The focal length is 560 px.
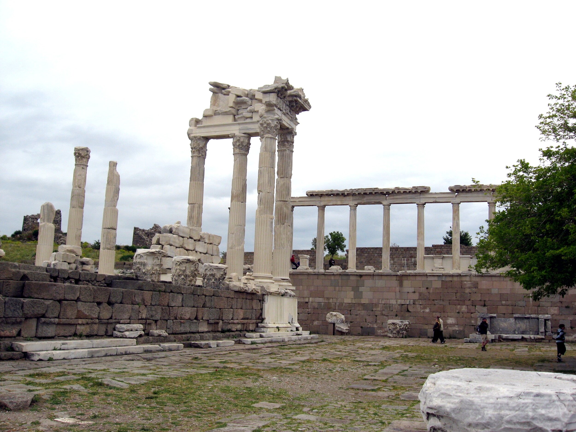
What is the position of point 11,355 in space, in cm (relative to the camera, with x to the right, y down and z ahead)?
(-448, 226, 909)

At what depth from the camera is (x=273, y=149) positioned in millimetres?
21766

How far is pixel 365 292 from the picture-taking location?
31.5 metres

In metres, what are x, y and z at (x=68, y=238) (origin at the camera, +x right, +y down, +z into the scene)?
(-9.27, 0.94, 23.72)

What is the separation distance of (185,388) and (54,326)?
3.97 meters

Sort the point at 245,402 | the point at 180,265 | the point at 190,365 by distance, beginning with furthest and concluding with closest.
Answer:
the point at 180,265 → the point at 190,365 → the point at 245,402

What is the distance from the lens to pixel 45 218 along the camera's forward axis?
22984 mm

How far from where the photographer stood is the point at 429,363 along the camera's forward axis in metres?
13.9

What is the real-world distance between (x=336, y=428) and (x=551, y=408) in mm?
2236

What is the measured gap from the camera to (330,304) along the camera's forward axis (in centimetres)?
3184

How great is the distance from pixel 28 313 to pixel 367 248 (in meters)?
32.0

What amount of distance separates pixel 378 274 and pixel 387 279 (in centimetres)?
60

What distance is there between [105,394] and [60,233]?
33.9m

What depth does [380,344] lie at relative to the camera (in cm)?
2167

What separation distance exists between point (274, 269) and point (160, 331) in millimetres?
9388

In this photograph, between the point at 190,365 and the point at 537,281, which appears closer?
the point at 190,365

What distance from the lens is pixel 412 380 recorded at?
406 inches

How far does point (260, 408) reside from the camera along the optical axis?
6.84 meters

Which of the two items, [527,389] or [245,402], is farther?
[245,402]

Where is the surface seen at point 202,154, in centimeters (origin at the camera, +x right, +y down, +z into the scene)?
(-365, -263, 2398)

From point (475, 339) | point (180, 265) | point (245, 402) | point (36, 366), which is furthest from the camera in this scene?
point (475, 339)

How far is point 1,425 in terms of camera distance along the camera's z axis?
5234 millimetres

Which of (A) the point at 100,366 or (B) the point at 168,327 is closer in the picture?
(A) the point at 100,366
